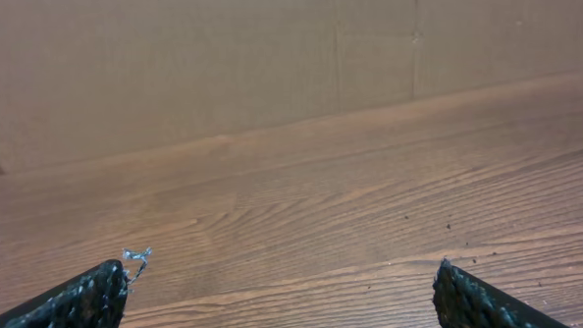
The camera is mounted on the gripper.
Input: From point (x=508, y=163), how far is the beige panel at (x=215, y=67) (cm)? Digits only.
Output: 46.5
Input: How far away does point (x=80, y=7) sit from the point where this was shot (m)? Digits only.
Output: 0.490
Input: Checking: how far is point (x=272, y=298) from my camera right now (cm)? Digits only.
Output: 28.0
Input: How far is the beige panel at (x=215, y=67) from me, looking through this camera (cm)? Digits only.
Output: 55.4
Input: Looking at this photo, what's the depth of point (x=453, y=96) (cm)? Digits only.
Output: 61.2
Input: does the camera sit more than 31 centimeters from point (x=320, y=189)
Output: yes
